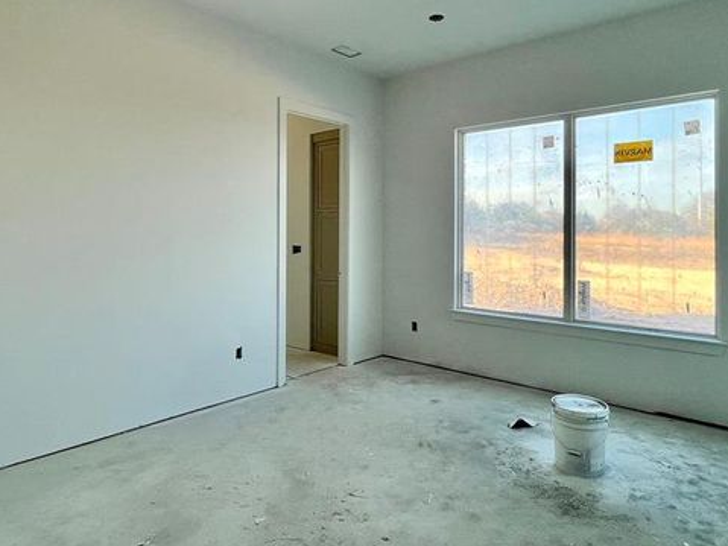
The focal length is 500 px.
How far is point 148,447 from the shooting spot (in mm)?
3111

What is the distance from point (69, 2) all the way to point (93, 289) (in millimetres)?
1750

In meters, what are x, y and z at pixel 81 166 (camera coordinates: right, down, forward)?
(-1.74, -0.67, 2.99)

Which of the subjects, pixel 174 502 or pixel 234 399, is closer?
pixel 174 502

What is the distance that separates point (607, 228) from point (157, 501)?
349cm

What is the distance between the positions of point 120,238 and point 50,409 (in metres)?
1.08

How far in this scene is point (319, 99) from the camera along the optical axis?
444cm

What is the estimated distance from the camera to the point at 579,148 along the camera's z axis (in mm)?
3951

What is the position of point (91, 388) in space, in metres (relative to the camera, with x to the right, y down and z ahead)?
(-1.69, 0.69, 3.17)

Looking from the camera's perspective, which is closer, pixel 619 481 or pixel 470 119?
pixel 619 481

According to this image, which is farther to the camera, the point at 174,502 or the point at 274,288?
the point at 274,288

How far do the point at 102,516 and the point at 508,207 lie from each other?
3635 millimetres

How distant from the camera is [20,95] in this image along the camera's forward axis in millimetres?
2707

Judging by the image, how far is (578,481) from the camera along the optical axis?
107 inches

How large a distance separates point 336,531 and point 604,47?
3752 millimetres

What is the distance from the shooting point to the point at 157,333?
11.4 feet

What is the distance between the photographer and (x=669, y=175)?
3.53m

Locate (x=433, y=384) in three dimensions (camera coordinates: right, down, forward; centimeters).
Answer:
(60, 92, 437)

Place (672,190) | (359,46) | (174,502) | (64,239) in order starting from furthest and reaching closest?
(359,46)
(672,190)
(64,239)
(174,502)

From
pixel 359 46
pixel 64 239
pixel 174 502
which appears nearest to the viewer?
pixel 174 502

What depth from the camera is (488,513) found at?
2.42 m

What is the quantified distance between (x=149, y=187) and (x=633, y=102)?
140 inches

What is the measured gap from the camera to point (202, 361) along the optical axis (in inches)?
147
